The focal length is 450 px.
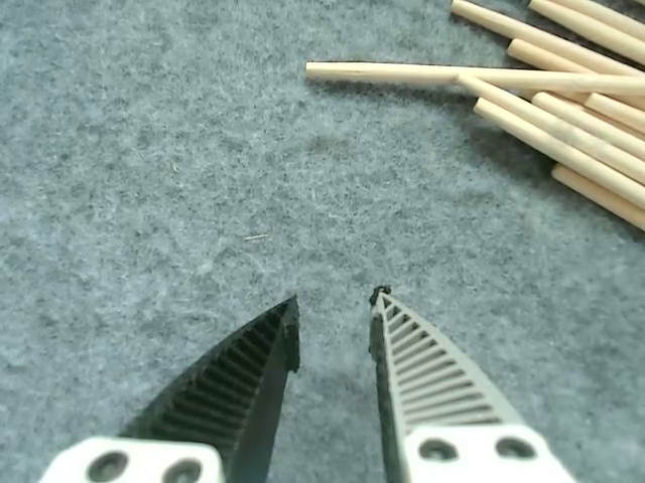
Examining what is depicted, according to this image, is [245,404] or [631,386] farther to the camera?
[631,386]

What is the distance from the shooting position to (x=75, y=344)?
0.474ft

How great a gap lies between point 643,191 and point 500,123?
47 millimetres

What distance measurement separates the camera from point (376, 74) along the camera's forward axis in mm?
148

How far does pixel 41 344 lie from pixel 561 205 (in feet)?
0.557

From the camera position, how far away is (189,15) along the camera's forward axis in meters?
0.161

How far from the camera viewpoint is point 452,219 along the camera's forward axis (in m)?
0.144

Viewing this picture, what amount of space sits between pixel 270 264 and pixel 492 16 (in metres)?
0.110

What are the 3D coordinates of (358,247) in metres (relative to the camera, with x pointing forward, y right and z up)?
(0.144, 0.011, -0.002)

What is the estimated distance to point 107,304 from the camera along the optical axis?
14.6 centimetres

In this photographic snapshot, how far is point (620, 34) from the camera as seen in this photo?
0.480 ft

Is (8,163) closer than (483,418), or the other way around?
(483,418)

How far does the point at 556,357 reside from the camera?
0.136 meters

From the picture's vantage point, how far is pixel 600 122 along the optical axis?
0.141 metres

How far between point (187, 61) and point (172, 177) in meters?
0.042

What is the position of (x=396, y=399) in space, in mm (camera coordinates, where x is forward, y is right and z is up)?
(88, 14, -31)

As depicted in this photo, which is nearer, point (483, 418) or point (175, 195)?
point (483, 418)

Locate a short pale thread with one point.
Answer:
(258,236)
